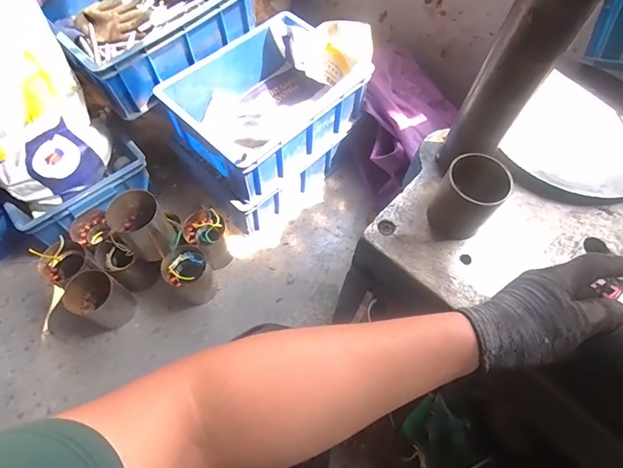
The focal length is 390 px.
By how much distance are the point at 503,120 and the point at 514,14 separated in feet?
0.39

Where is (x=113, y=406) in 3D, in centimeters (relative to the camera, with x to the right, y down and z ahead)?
(-13.6, 11.8, 26.9)

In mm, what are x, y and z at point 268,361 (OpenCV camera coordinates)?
(-34, 100, 307)

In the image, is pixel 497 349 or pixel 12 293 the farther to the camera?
pixel 12 293

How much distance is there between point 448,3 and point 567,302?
36.44 inches

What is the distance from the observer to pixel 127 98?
2.578 feet

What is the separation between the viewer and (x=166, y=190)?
1039 mm

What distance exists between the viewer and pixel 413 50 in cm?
114.3

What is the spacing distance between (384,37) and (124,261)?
3.214 ft

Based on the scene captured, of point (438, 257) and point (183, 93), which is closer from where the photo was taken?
point (438, 257)

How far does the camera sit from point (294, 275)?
0.92 meters

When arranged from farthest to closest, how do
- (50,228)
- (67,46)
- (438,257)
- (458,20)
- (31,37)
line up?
1. (458,20)
2. (50,228)
3. (67,46)
4. (31,37)
5. (438,257)

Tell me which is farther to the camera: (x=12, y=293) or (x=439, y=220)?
(x=12, y=293)

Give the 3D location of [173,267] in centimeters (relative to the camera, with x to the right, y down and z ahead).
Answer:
(-29.4, 7.1, 82.5)

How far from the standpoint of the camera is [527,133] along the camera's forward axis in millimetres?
537

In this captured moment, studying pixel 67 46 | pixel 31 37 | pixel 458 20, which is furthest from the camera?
pixel 458 20

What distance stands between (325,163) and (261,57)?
0.31 meters

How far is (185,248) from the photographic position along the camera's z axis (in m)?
0.83

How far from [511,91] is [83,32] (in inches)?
33.32

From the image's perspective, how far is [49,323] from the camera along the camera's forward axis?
33.11 inches

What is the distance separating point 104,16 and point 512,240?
89.6cm

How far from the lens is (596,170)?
1.709 ft

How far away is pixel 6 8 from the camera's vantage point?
623 millimetres
